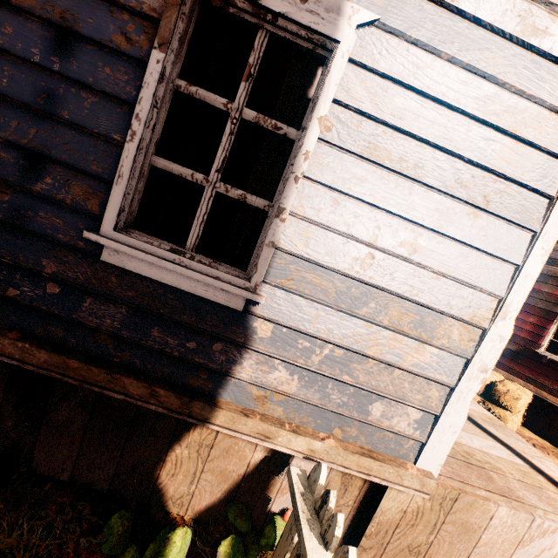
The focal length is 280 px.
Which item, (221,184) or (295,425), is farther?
(295,425)

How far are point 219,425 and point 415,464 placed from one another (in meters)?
1.34

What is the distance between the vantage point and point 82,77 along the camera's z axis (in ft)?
4.80

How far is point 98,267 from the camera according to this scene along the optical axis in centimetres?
164

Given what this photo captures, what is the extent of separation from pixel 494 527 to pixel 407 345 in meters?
1.56

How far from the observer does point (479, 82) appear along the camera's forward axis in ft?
5.04

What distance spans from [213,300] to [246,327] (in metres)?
0.27

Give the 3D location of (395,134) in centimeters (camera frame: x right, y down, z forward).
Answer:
(65, -81, 157)

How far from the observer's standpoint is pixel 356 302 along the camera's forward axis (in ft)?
5.60

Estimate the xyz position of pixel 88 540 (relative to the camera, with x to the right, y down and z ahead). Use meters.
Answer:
(-1.17, 1.61, 1.71)

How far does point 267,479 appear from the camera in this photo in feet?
6.63

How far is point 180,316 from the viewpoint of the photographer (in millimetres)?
1687

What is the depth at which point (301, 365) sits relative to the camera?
176 cm

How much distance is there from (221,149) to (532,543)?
11.4 feet

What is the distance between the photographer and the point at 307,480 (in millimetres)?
1677

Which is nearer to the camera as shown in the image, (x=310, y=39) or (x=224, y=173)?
(x=310, y=39)

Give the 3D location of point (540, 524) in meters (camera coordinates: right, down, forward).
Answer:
(1.88, 1.76, 2.00)

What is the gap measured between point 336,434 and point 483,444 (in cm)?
189

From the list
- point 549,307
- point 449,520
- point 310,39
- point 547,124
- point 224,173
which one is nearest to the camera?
point 310,39

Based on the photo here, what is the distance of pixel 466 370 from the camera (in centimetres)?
177

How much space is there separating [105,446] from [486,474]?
9.49 ft

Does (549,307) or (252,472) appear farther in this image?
(549,307)

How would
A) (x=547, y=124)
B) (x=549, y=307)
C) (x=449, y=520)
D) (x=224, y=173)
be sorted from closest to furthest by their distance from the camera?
(x=547, y=124) → (x=449, y=520) → (x=549, y=307) → (x=224, y=173)
